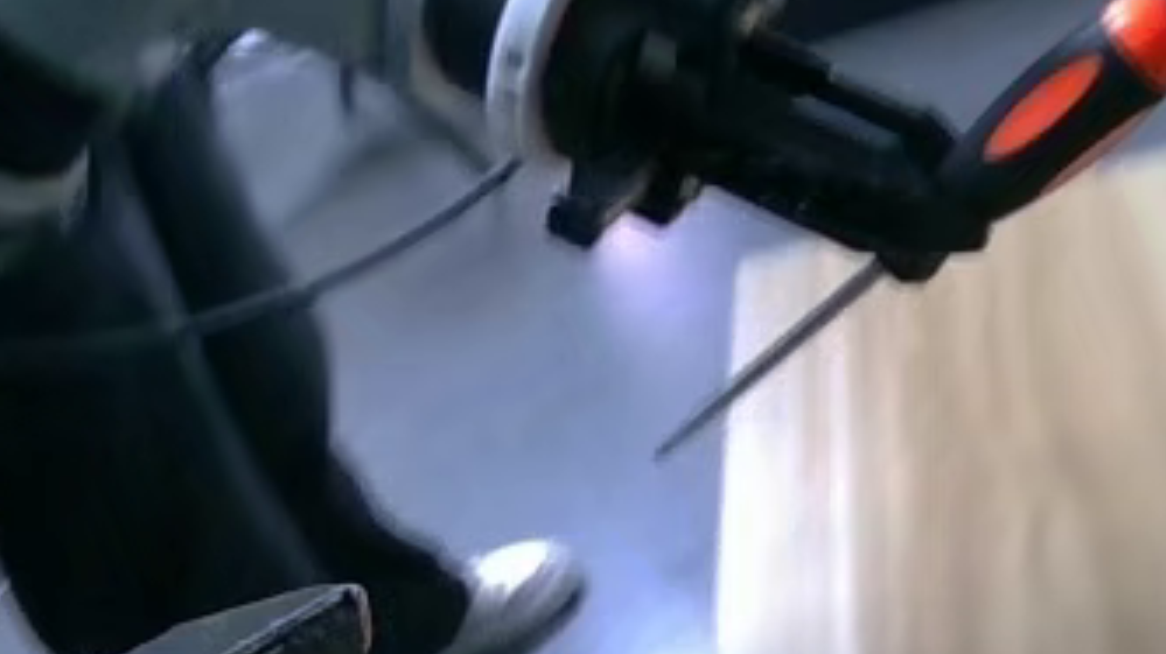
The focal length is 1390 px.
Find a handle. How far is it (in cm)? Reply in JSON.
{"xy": [1125, 61], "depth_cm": 28.4}
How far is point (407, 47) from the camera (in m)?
0.326
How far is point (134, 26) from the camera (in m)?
0.333
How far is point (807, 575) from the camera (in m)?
0.498
